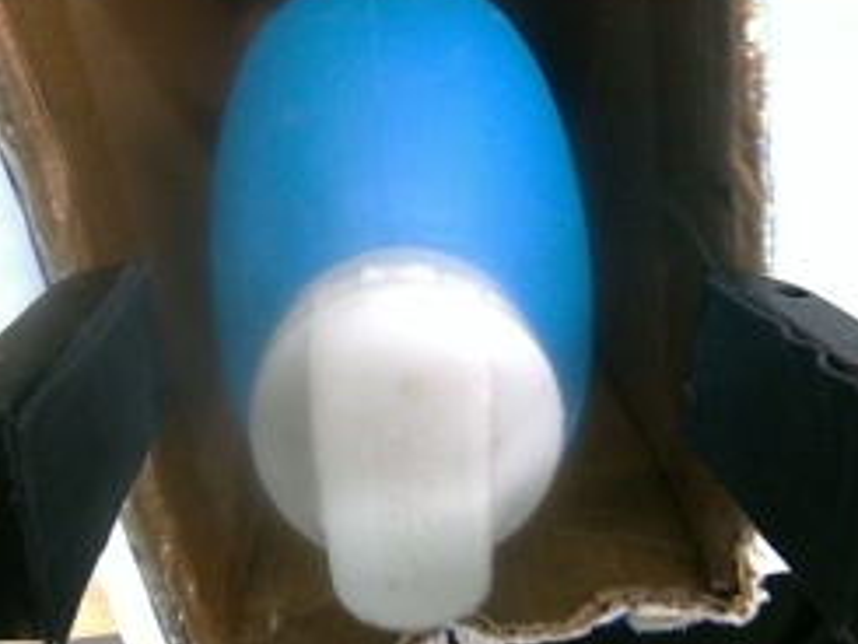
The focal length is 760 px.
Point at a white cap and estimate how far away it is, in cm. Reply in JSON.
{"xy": [404, 407], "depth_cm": 8.3}
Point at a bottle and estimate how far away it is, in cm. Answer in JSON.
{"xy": [404, 278], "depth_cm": 8.4}
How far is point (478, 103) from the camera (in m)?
0.090
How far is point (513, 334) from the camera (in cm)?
8.4
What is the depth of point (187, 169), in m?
0.165
